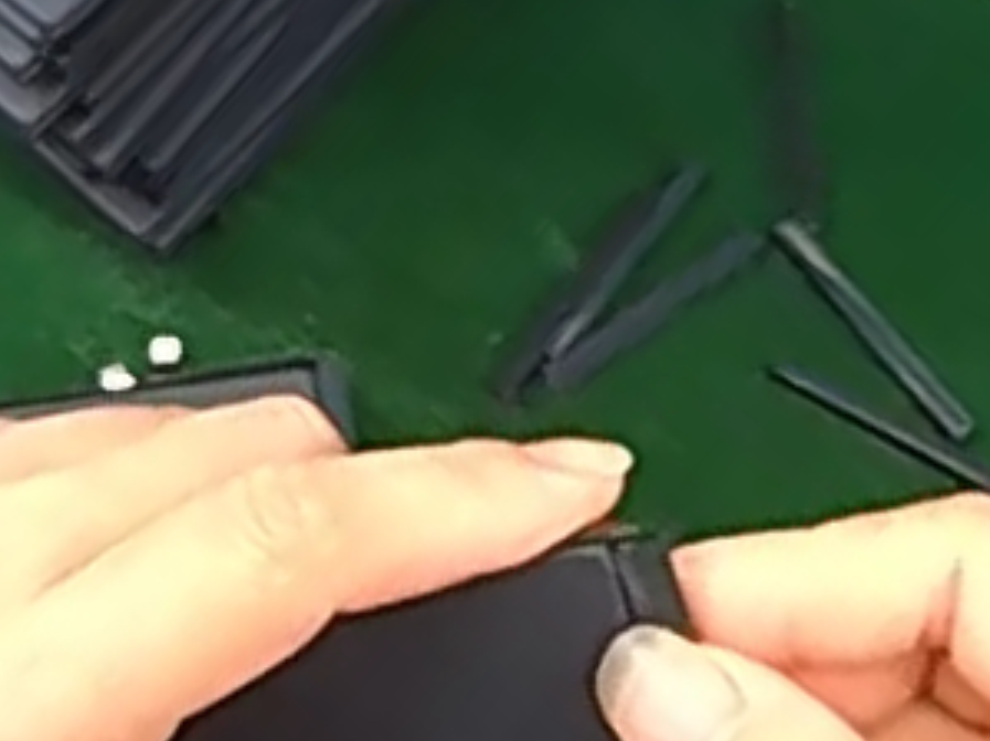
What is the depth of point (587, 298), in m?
0.321
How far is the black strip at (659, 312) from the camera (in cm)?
32.1
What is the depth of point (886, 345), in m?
0.315
